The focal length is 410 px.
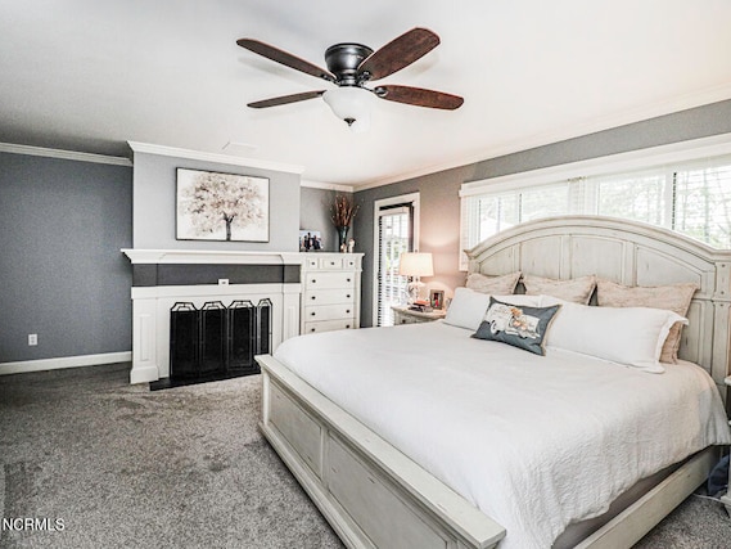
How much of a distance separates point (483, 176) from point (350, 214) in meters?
2.33

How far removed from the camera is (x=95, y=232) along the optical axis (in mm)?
4641

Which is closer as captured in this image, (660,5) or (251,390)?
(660,5)

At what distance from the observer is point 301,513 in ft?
6.85

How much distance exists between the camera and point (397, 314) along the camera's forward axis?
466 cm

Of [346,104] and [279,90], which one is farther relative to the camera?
[279,90]

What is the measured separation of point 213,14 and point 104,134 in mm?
2530

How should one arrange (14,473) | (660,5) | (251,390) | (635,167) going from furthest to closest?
(251,390), (635,167), (14,473), (660,5)

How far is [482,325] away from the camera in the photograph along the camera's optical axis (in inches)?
116

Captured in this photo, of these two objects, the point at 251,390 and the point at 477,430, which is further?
the point at 251,390

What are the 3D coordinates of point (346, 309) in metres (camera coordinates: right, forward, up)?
(-0.27, 5.58, -0.47)

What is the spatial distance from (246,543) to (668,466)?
2.01m

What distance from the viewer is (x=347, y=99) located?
1997 mm

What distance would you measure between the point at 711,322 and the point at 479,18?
7.38 feet

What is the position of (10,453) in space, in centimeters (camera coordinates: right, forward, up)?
(-229, 261, -115)

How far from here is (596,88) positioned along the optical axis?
263 centimetres

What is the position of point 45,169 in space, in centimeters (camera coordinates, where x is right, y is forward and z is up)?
(-346, 437, 114)

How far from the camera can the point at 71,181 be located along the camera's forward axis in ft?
14.8

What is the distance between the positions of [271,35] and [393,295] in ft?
12.5

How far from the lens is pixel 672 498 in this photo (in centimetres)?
206

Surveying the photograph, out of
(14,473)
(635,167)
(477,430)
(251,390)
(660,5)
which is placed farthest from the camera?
(251,390)

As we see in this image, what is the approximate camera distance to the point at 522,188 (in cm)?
381

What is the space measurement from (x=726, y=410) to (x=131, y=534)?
338 cm
